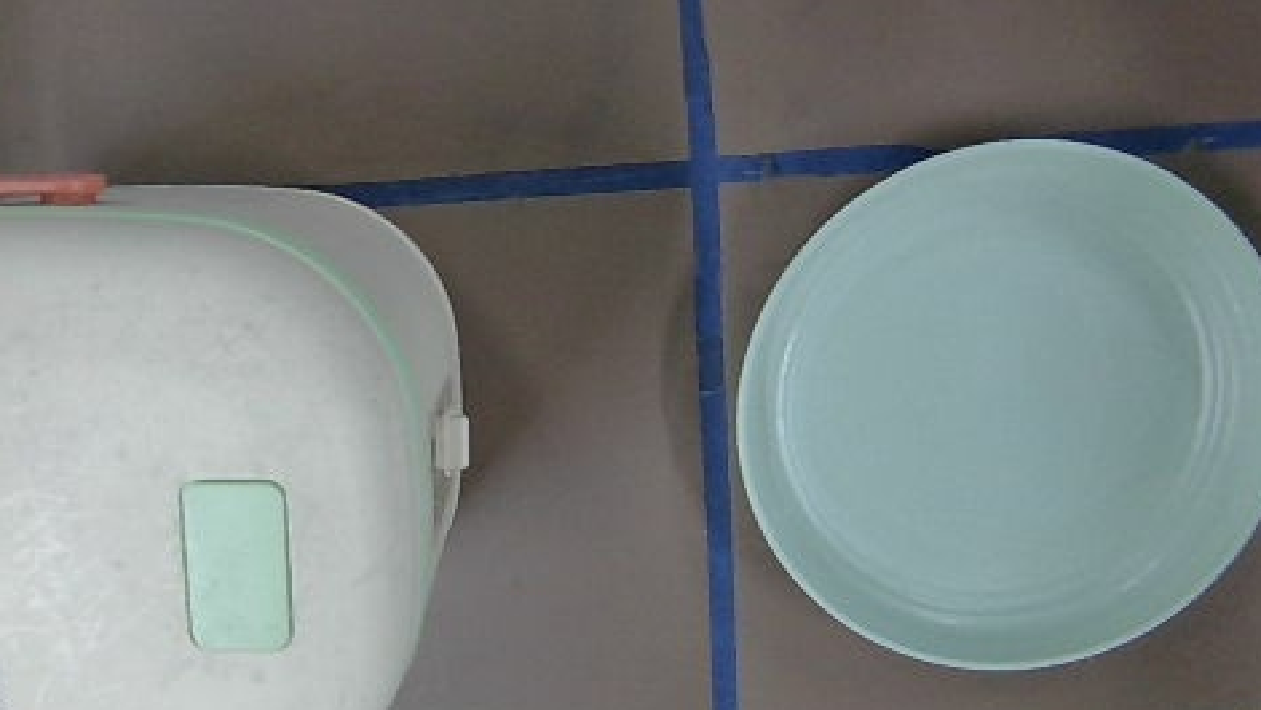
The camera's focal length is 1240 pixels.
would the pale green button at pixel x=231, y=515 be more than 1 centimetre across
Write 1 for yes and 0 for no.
1
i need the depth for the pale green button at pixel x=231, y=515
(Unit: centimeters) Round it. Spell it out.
Thirty centimetres.
